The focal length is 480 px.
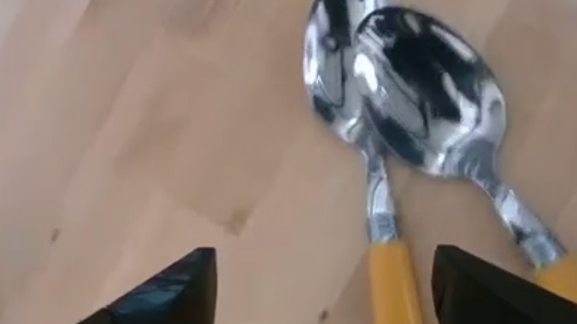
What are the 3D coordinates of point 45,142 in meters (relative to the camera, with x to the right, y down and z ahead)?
(-0.123, -0.010, 0.238)

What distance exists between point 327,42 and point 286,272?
85 mm

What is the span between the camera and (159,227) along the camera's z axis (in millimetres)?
202

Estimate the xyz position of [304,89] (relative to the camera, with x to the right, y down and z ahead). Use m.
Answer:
(0.006, -0.028, 0.191)

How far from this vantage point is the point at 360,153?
0.177 metres

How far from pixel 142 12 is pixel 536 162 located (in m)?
0.183

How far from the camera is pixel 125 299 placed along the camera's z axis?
76 millimetres

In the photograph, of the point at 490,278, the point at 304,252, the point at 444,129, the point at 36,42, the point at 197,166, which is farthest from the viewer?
the point at 36,42

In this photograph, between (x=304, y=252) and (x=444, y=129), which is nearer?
(x=444, y=129)

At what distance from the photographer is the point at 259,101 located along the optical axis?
19.7 cm

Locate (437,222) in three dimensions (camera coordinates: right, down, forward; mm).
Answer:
(50, 20, 161)

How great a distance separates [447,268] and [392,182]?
0.076 metres

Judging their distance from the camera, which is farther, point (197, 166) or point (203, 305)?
point (197, 166)

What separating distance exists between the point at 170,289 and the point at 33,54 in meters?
0.226

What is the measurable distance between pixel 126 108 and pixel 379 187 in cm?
12.5

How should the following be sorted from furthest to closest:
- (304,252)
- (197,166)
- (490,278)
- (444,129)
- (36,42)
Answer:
(36,42)
(197,166)
(304,252)
(444,129)
(490,278)

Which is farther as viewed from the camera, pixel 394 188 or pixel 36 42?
pixel 36 42

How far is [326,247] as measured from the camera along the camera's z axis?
17.3cm

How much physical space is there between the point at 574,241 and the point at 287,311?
9.6 cm

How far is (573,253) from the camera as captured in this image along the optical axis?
0.473ft

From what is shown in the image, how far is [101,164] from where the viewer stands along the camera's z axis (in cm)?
22.1

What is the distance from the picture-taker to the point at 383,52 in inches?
6.38

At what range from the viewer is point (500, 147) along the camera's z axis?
0.522ft
